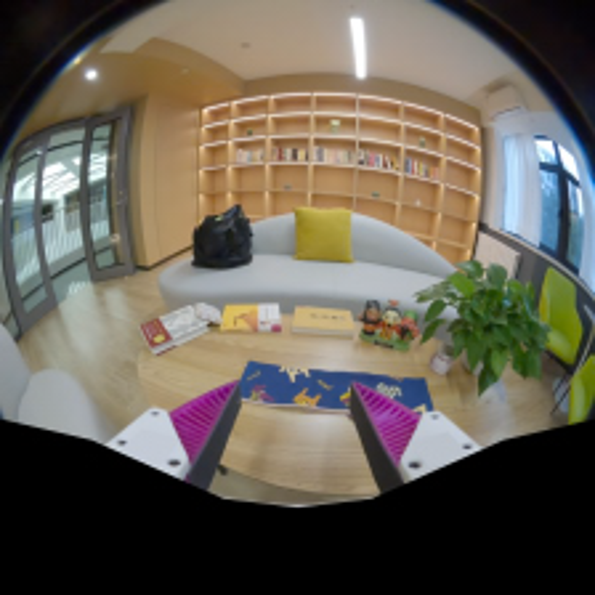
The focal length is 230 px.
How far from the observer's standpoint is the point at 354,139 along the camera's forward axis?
2.224 meters

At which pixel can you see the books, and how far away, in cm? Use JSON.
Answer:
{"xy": [179, 328], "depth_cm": 66.2}

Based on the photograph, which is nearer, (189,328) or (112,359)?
(189,328)

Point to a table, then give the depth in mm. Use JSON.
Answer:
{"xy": [298, 341], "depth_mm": 711}

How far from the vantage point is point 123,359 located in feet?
3.540

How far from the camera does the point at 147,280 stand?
2.044 meters

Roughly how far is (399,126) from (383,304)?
244.4cm

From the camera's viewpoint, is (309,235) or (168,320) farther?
(309,235)

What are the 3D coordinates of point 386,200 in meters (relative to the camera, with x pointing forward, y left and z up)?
(2.556, -1.095, 1.189)

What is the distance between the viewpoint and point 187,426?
91 millimetres

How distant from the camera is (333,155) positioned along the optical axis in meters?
2.507

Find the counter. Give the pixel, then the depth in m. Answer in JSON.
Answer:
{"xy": [293, 439], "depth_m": 0.411}

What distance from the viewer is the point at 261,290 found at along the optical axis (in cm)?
115.1

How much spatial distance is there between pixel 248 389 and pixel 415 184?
3051mm

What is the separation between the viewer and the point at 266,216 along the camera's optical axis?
2.977 meters

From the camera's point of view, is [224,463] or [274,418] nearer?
[224,463]

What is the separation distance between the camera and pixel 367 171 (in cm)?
253.0

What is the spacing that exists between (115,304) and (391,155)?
136.73 inches

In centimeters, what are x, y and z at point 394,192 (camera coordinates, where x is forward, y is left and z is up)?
(258.6, -123.8, 133.5)

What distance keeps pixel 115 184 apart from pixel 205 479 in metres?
2.768
